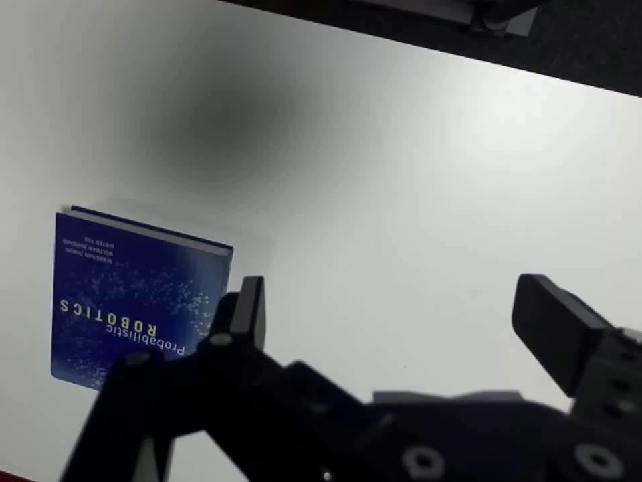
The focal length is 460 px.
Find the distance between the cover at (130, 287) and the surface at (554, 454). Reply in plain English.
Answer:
53.1 centimetres
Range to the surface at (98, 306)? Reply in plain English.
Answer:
I'd estimate 54.8 centimetres.
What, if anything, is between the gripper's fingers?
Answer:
The gripper's fingers are open and it isn't holding anything.
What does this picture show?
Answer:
A blue book titled "Probabilistic Robotics" lies on a shiny white surface, with a black gripper in the foreground.
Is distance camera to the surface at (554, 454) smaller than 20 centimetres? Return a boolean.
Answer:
true
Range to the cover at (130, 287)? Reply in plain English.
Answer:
That's 53.4 centimetres.
